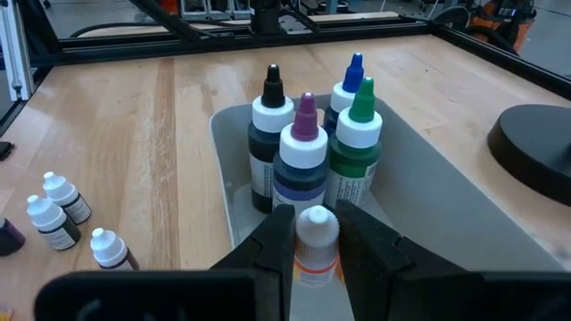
[request] Which is nearest the camera out of the white cap near (x=108, y=245) and the small white-capped bottle near (x=60, y=190)?
[reply] The white cap
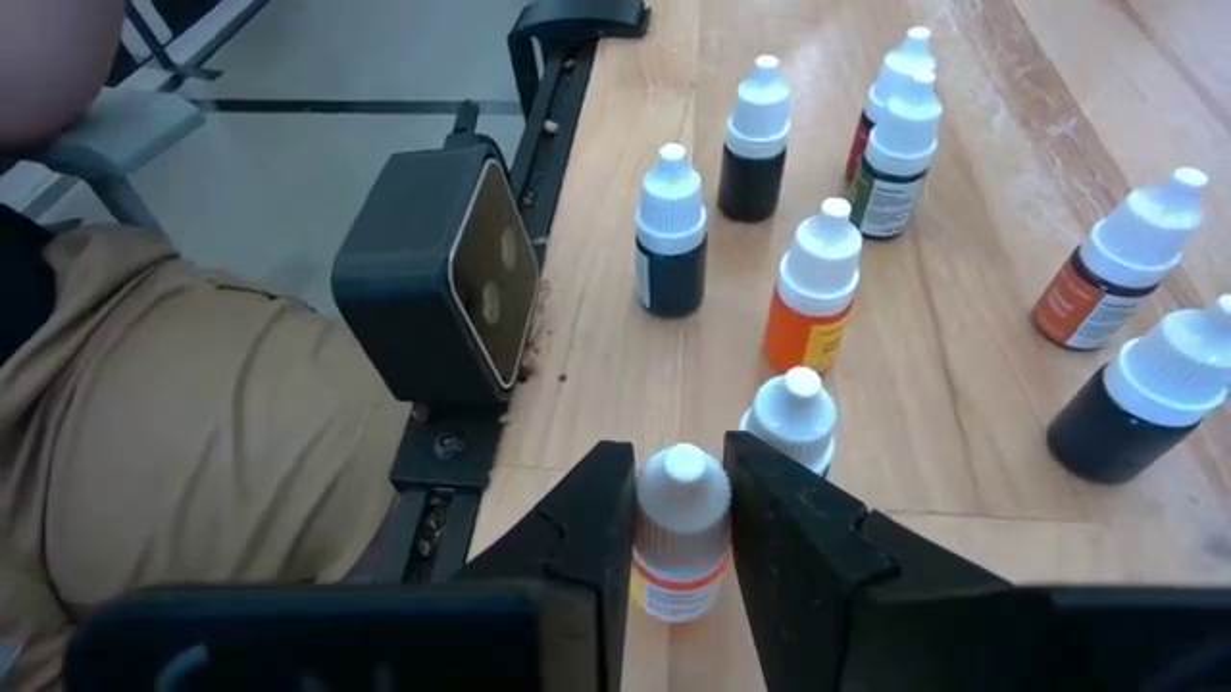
[request] Which is nearest the camera out of the dark bottle near (x=758, y=123) and the orange label near (x=801, y=337)?
[reply] The orange label
